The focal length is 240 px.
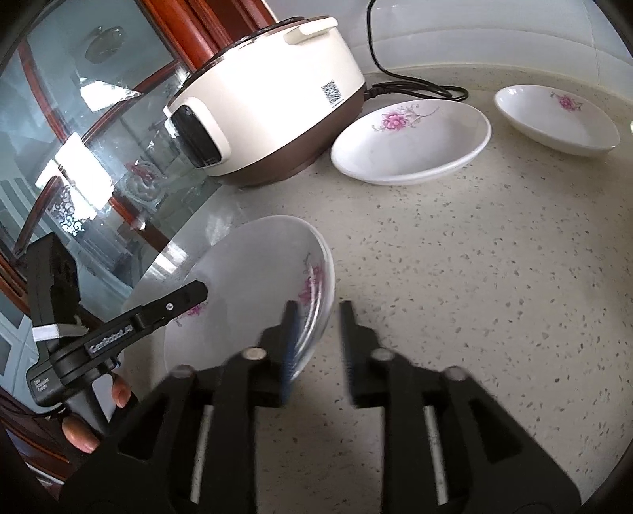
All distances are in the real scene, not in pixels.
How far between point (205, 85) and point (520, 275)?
0.970 ft

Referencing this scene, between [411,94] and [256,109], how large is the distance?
0.699 feet

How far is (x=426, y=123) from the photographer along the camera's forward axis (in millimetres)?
222

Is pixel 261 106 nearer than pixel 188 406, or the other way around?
pixel 188 406

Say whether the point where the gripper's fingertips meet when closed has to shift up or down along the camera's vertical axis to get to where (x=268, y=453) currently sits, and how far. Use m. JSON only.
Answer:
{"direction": "down", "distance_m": 0.083}

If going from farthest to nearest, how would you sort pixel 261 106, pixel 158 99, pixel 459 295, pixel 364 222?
pixel 158 99 → pixel 261 106 → pixel 364 222 → pixel 459 295

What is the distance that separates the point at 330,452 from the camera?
3.60 inches

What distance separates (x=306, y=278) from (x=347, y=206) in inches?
3.19

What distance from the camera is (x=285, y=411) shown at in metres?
0.12

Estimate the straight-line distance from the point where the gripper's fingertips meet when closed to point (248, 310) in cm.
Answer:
6.0

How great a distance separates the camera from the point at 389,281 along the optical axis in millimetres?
143

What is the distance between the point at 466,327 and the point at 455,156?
0.15 metres

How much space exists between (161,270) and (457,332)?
1.198 feet

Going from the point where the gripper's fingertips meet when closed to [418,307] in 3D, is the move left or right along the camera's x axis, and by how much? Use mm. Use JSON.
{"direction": "right", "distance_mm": 54}

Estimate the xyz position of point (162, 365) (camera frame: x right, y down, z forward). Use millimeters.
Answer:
(-152, 113, 180)

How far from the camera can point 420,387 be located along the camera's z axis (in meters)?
0.06

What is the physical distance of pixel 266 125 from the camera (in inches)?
8.64

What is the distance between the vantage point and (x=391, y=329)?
124mm

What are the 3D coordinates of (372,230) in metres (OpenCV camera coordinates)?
(0.039, -0.014, 0.174)

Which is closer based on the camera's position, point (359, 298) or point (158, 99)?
point (359, 298)

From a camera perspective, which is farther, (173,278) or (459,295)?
(173,278)

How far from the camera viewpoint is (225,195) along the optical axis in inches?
13.73

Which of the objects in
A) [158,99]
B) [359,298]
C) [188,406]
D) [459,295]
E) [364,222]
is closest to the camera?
[188,406]

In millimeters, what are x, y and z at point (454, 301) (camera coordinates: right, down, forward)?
(74, 28, 115)

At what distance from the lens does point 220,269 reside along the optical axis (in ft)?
0.62

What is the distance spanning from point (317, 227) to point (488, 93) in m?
0.31

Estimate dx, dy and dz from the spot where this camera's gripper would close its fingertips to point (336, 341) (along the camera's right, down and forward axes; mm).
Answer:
(9, 18, 5)
